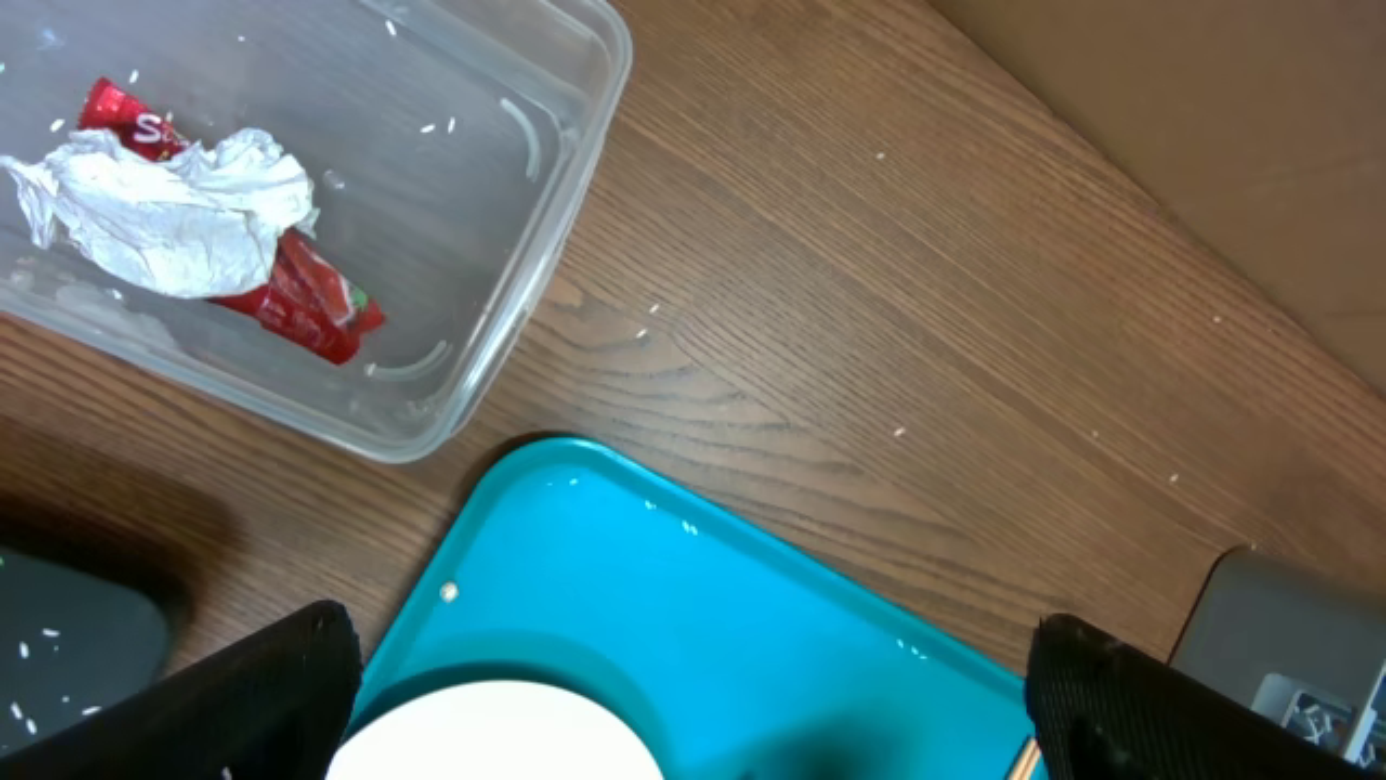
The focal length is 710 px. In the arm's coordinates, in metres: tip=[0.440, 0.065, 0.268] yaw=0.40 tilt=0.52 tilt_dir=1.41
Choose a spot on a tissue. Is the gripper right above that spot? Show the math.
Tissue: pixel (180, 219)
Spot straight below the gripper: (538, 449)
Offset right in the picture ≈ -0.137 m
Offset up in the picture ≈ 0.095 m
Picture right, in the arm's axes = (cos(yaw), sin(yaw)) = (cos(0.40), sin(0.40)) = (0.921, 0.389)
Picture up, in the arm's axes = (-sin(yaw), cos(yaw)) = (-0.389, 0.921)
Move = offset right × picture right + offset up × picture up = -0.137 × (0.921, 0.389) + 0.095 × (-0.389, 0.921) = (-0.163, 0.034) m
New position = tip + move = (0.440, 0.065) + (-0.163, 0.034) = (0.277, 0.099) m
Distance to move = √((-0.163)² + 0.034²) = 0.167 m
Lined up (within 0.02 m)? 0.167 ≥ 0.02, so no
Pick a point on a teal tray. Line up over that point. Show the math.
Teal tray: pixel (637, 603)
Spot straight below the gripper: (538, 449)
Offset right in the picture ≈ 0.051 m
Offset up in the picture ≈ -0.084 m
Picture right, in the arm's axes = (cos(yaw), sin(yaw)) = (cos(0.40), sin(0.40)) = (0.921, 0.389)
Picture up, in the arm's axes = (-sin(yaw), cos(yaw)) = (-0.389, 0.921)
Move = offset right × picture right + offset up × picture up = 0.051 × (0.921, 0.389) + (-0.084) × (-0.389, 0.921) = (0.080, -0.058) m
New position = tip + move = (0.440, 0.065) + (0.080, -0.058) = (0.520, 0.007) m
Distance to move = √(0.080² + (-0.058)²) = 0.099 m
Lined up already (within 0.02 m)? 0.099 ≥ 0.02, so no
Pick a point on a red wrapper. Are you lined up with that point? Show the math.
Red wrapper: pixel (310, 306)
Spot straight below the gripper: (538, 449)
Offset right in the picture ≈ -0.096 m
Offset up in the picture ≈ 0.065 m
Picture right, in the arm's axes = (cos(yaw), sin(yaw)) = (cos(0.40), sin(0.40)) = (0.921, 0.389)
Picture up, in the arm's axes = (-sin(yaw), cos(yaw)) = (-0.389, 0.921)
Move = offset right × picture right + offset up × picture up = -0.096 × (0.921, 0.389) + 0.065 × (-0.389, 0.921) = (-0.114, 0.023) m
New position = tip + move = (0.440, 0.065) + (-0.114, 0.023) = (0.326, 0.088) m
Distance to move = √((-0.114)² + 0.023²) = 0.116 m
Lined up (within 0.02 m)? 0.116 ≥ 0.02, so no
